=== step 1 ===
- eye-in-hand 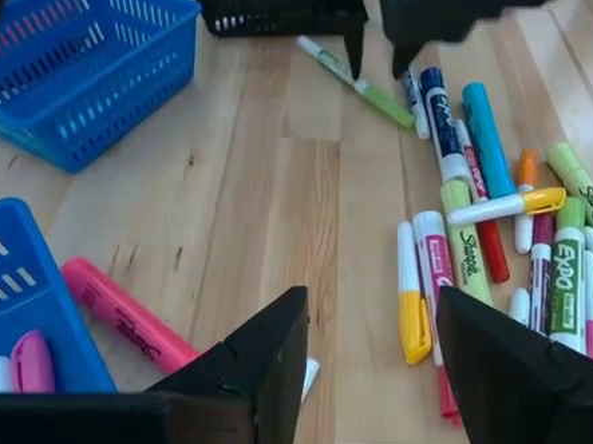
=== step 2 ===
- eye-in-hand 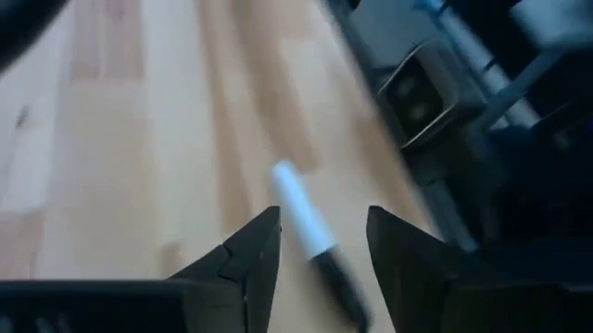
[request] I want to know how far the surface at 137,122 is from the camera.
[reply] 6.2 inches.
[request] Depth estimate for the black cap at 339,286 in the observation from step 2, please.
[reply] 5.5 inches.
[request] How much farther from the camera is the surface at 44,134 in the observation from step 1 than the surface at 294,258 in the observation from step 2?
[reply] 4.5 inches.
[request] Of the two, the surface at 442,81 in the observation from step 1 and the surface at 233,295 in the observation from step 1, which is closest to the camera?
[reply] The surface at 233,295 in the observation from step 1.
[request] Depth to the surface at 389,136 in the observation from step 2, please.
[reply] 7.7 inches.
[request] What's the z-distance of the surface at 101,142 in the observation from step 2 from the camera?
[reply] 5.8 inches.
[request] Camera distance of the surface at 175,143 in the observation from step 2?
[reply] 6.2 inches.
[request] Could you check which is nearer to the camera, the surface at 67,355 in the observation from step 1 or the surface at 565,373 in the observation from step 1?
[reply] The surface at 565,373 in the observation from step 1.
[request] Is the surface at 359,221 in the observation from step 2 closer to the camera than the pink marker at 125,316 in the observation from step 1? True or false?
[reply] True.
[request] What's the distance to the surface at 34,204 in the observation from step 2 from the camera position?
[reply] 5.0 inches.
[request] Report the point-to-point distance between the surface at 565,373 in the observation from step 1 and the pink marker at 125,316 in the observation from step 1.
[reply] 8.1 inches.
